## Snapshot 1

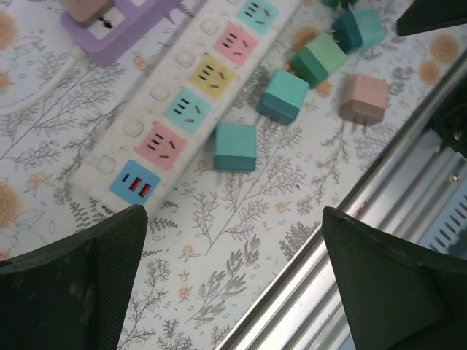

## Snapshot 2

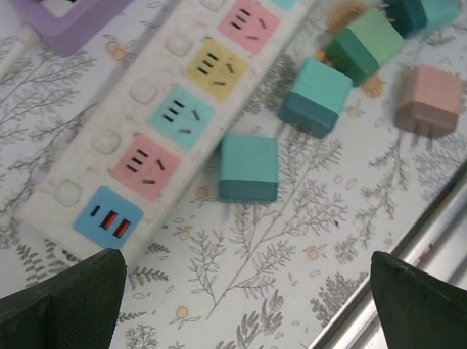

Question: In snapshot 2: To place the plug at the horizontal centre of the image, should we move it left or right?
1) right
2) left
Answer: 2)

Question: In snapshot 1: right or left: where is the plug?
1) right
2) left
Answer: 1)

